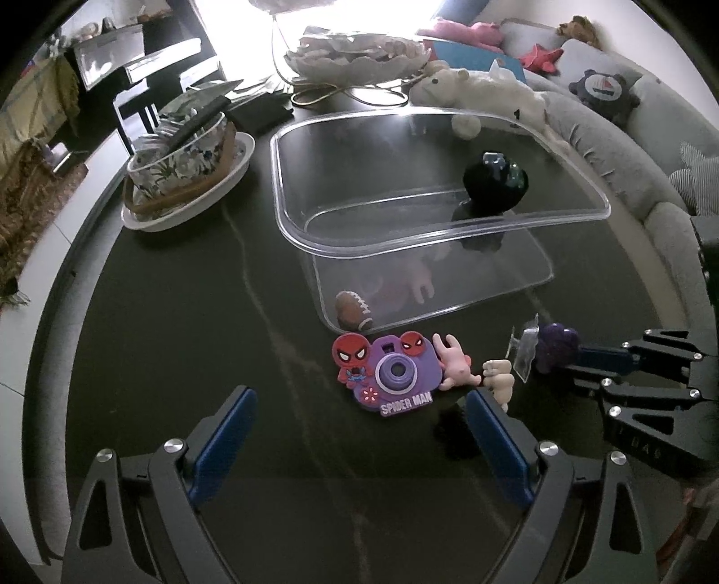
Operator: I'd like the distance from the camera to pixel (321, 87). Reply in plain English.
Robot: Pixel (321, 87) sits 17.2in from the camera.
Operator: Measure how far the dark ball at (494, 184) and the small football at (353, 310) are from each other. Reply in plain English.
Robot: The dark ball at (494, 184) and the small football at (353, 310) sit about 6.6in from each other.
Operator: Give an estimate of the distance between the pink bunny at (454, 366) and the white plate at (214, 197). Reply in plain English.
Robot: The distance of the pink bunny at (454, 366) from the white plate at (214, 197) is about 11.5in.
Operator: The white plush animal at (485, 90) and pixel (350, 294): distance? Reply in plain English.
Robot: A string stretched from the white plush animal at (485, 90) to pixel (350, 294) would measure 16.7in.
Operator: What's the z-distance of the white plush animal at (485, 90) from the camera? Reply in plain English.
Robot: The white plush animal at (485, 90) appears at a camera distance of 12.1in.
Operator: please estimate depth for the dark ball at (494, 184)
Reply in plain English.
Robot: In this image, the depth of the dark ball at (494, 184) is roughly 8.1in.
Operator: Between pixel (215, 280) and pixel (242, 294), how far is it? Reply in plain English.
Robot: Straight-line distance, pixel (242, 294) to pixel (215, 280): 1.4in.
